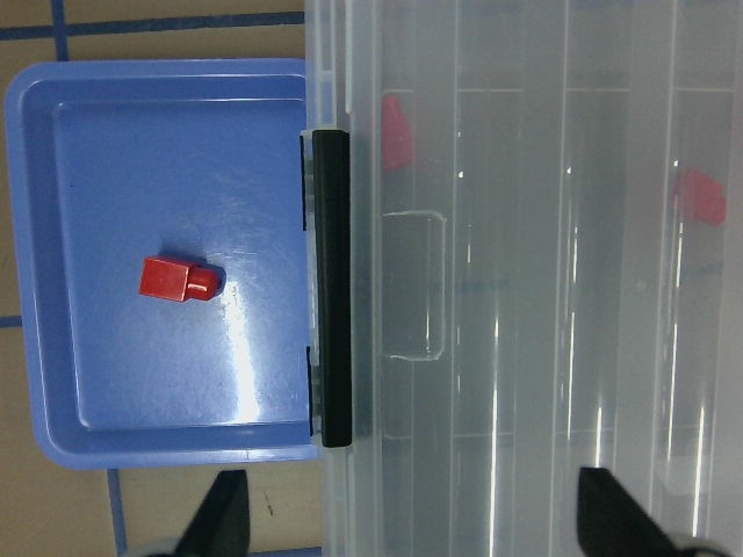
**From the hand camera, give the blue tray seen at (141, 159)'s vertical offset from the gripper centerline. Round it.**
It's 5 inches up.

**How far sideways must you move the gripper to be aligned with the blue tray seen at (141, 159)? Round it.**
Probably 8 inches left.

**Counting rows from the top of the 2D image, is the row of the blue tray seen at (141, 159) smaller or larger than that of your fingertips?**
The row number is smaller for the blue tray seen at (141, 159).

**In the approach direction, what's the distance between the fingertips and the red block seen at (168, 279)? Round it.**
11 inches in the pointing direction.

